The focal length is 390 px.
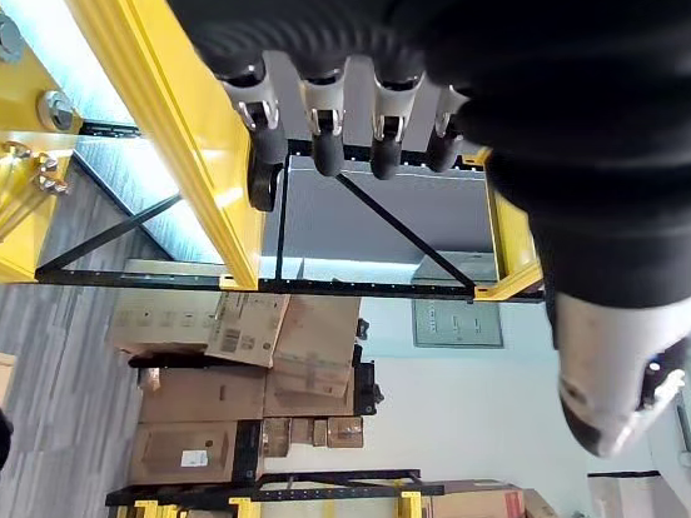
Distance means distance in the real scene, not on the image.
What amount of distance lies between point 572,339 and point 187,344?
5.466 feet

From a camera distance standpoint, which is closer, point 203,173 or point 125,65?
point 125,65

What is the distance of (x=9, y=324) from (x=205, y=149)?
0.981 m

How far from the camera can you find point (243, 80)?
127 mm

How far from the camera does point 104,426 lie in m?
1.561

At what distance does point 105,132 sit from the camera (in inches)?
41.88

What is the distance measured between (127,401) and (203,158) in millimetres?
1630

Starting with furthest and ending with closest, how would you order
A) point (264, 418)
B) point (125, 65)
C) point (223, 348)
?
point (264, 418), point (223, 348), point (125, 65)

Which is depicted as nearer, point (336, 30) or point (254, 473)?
point (336, 30)

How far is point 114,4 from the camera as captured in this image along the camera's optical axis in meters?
0.311

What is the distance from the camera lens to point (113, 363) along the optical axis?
1.610 meters

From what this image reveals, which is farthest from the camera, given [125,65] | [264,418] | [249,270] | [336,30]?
[264,418]

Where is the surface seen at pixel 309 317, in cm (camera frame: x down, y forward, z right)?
(25.5, 167.6, -15.4)

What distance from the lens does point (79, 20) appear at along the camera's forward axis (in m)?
0.334

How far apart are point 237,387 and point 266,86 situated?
1.938m

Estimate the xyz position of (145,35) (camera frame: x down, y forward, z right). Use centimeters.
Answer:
(-19.1, 34.7, -17.0)

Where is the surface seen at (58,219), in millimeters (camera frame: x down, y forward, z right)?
(-119, 1240, -879)

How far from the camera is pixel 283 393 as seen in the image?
1908mm

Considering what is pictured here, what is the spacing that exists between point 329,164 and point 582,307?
0.143 meters

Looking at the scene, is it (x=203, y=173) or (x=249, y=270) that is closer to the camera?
(x=203, y=173)

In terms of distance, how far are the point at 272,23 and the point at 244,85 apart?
1.38 inches

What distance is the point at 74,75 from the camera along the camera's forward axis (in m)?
1.174

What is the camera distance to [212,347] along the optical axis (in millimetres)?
1562
